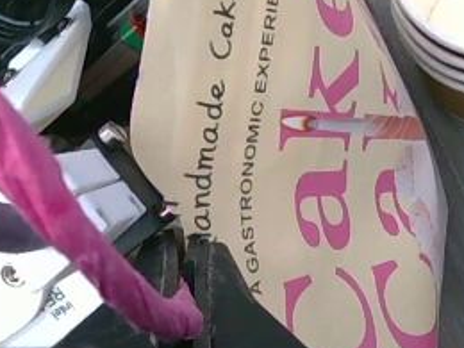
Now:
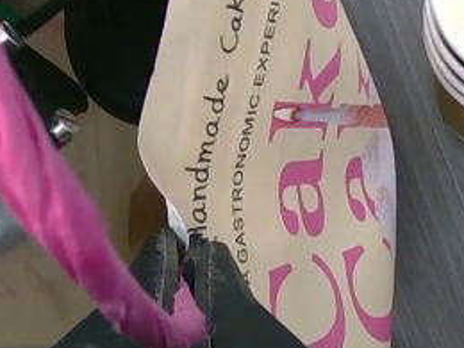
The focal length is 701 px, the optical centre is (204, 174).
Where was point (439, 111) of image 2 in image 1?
[427, 92]
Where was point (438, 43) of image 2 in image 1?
[403, 21]
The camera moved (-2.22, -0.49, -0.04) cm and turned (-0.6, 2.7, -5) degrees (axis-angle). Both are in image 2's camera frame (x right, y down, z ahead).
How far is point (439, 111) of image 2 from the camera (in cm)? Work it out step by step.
Match in image 1: (427, 92)
Lens distortion: small
With the camera's turn undone = (427, 92) rotated by (0.6, -2.7, 5) degrees = (398, 104)
Parallax in x = 398 - 439 = -41 px
Pixels from centre = 398 - 204 = 194 px
Depth = (focal length * move right - pixels from centre * move ahead) / parallax = (701 * (-2.22) - 194 * (-0.04)) / (-41) = (-1556.22 - (-7.76)) / (-41) = -1548.46 / (-41) = 37.8 cm
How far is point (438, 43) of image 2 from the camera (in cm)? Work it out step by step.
Match in image 1: (403, 21)
Lens distortion: small
With the camera's turn undone = (403, 21) rotated by (0.6, -2.7, 5) degrees = (381, 32)
Parallax in x = 381 - 438 = -57 px
Pixels from centre = 381 - 204 = 177 px
Depth = (focal length * move right - pixels from centre * move ahead) / parallax = (701 * (-2.22) - 177 * (-0.04)) / (-57) = (-1556.22 - (-7.08)) / (-57) = -1549.14 / (-57) = 27.2 cm
